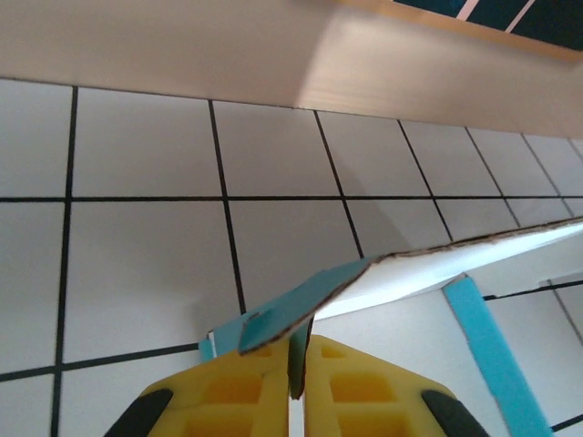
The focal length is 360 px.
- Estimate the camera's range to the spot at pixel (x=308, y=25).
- 26.4 centimeters
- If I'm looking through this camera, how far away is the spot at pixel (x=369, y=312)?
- 25.8 centimeters
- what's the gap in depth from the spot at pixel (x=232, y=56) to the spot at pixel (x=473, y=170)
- 11.2 centimeters
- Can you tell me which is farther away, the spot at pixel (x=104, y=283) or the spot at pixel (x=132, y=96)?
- the spot at pixel (x=132, y=96)
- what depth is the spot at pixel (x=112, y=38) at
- 24.0 centimeters
